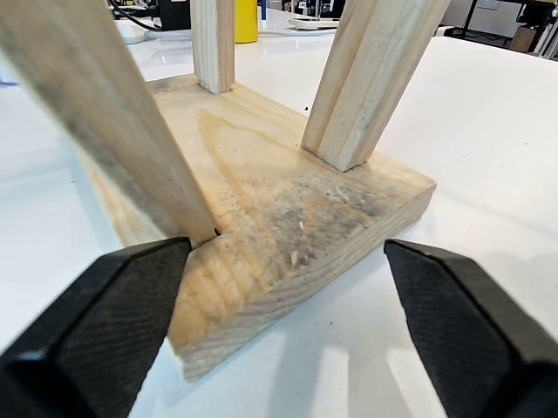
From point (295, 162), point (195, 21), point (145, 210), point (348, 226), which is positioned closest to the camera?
point (145, 210)

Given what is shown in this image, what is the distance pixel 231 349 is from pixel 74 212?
12.5 centimetres

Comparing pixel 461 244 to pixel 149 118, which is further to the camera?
pixel 461 244

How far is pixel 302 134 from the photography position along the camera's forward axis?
6.80 inches

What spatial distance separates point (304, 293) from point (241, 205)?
53 mm

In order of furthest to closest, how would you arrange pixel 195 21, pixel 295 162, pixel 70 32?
pixel 195 21 → pixel 295 162 → pixel 70 32

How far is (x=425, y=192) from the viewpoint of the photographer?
133 millimetres

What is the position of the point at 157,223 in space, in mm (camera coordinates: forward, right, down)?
(90, -43, -1)

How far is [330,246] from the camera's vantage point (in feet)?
0.365

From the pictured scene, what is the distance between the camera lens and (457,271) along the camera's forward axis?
6.5cm

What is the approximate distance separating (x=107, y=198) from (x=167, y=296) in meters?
0.071

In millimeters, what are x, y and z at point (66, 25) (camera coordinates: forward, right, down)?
(54, -46, -43)

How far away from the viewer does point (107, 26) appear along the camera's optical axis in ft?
0.192

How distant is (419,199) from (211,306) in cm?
11.1

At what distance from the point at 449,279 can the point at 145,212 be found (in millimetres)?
89

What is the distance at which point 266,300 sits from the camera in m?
0.099

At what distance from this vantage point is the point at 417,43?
11.6 centimetres

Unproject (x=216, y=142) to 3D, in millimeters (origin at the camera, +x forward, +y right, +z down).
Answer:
(164, -42, -53)

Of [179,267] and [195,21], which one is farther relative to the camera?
[195,21]

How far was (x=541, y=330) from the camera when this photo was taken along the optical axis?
5.2cm

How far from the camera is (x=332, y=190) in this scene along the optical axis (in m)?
0.138
